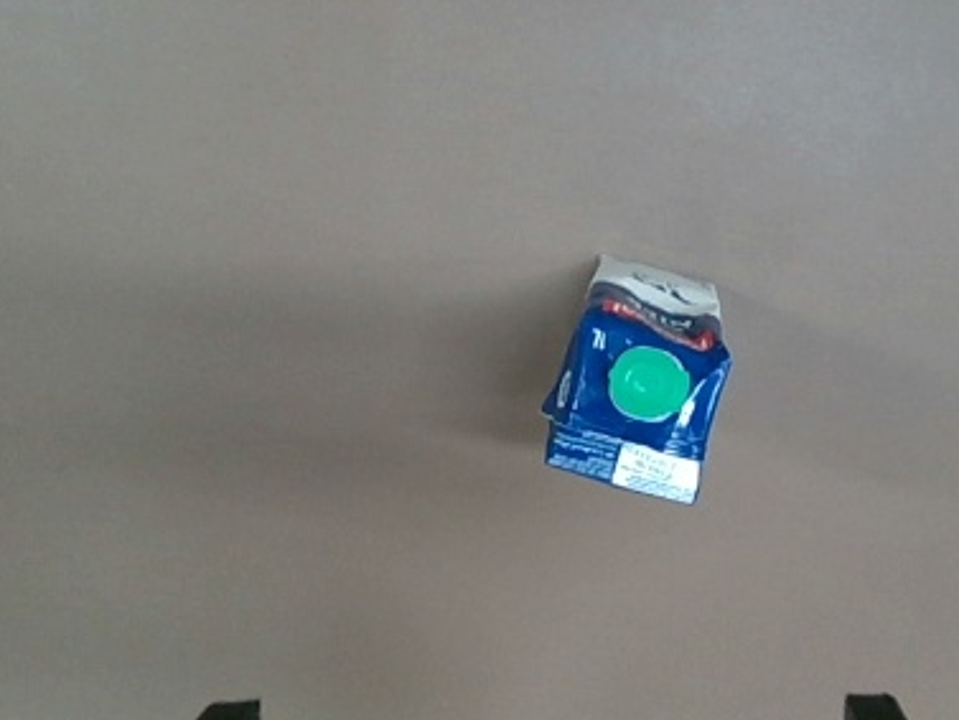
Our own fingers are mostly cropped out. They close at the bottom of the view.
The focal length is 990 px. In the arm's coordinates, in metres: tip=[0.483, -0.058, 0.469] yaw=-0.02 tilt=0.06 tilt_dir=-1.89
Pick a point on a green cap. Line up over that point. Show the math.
Green cap: at (649, 387)
Going straight down, the gripper lands at: (599, 380)
Error right in the image ~ 0.022 m
Error up in the image ~ -0.003 m
Image right, in the arm's axes = (cos(yaw), sin(yaw)) = (cos(-0.02), sin(-0.02)) = (1.000, -0.020)
Image up, in the arm's axes = (-sin(yaw), cos(yaw)) = (0.020, 1.000)
Move = error right * image right + error up * image up = 0.022 * (1.000, -0.020) + (-0.003) * (0.020, 1.000) = (0.022, -0.003) m
Target = tip + move = (0.483, -0.058) + (0.022, -0.003) = (0.505, -0.061) m
Distance to move = sqrt(0.022**2 + (-0.003)**2) = 0.022 m
Already lined up (within 0.02 m)? 0.022 >= 0.02, so no
